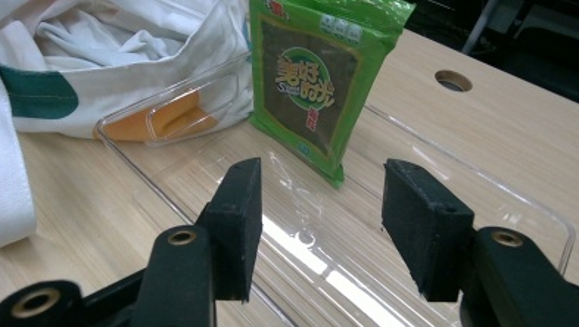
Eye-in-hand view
Q: How far into the scene is the packet, counting from the camera in meters? No need to be exact. Answer "None" if you can't see it.
A: about 0.23 m
Q: Of pixel (13, 49) and pixel (316, 86), which has the smaller depth?
A: pixel (316, 86)
Q: bag visible? True or false?
A: true
